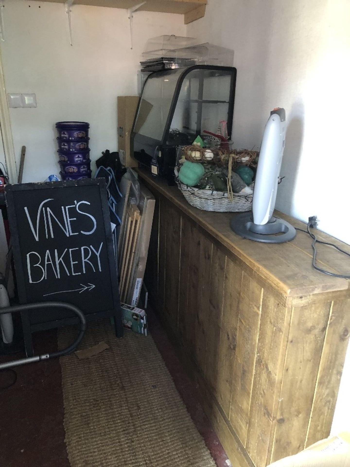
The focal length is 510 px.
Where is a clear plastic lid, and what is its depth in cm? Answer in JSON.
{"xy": [187, 52], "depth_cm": 297.8}
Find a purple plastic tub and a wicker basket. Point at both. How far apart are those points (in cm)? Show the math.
Purple plastic tub: pixel (73, 130), depth ≈ 317.0 cm
Wicker basket: pixel (215, 199), depth ≈ 228.7 cm
Gap across the image ≈ 94.1 cm
Depth gap = 317.0 − 228.7 = 88.3 cm
Total distance = √(gap across the image² + depth gap²) = √(94.1² + 88.3²) = 129.0 cm
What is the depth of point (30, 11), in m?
3.050
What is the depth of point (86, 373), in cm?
269.2
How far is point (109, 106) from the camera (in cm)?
337.5
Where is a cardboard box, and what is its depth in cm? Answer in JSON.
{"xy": [126, 128], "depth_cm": 328.5}
